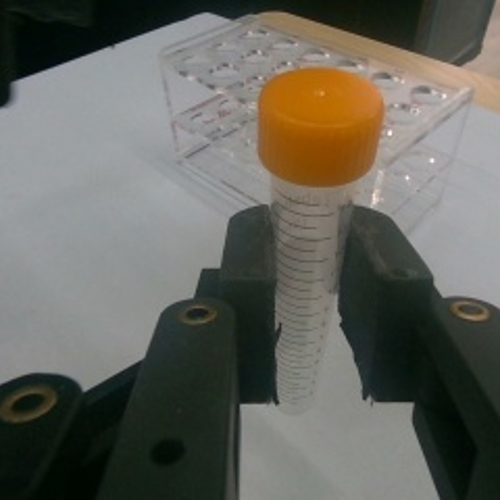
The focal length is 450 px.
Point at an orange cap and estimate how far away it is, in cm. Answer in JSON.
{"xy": [319, 101], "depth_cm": 6.4}
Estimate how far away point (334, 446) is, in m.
0.17
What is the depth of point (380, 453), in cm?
17.3
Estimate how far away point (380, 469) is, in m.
0.17
